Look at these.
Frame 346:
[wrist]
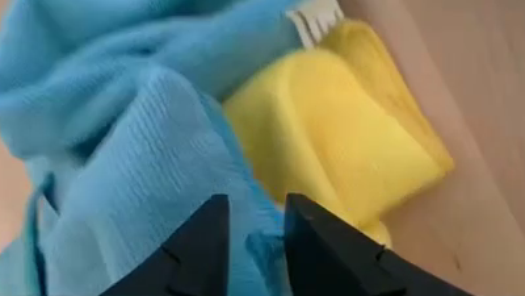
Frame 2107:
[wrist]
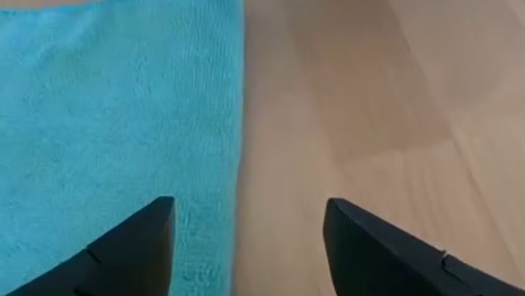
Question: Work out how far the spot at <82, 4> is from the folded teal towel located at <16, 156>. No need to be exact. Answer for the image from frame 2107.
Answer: about 9 cm

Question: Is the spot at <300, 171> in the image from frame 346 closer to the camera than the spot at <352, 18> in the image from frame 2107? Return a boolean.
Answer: true

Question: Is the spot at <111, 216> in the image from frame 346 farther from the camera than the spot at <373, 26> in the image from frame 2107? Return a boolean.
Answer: false

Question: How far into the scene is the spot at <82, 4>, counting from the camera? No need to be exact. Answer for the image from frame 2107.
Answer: about 22 cm

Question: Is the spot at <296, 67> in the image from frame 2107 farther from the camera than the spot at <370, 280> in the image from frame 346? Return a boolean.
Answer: true

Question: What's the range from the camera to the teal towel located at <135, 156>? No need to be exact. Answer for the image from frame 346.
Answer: about 13 cm

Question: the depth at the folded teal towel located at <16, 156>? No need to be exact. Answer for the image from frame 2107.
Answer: about 19 cm

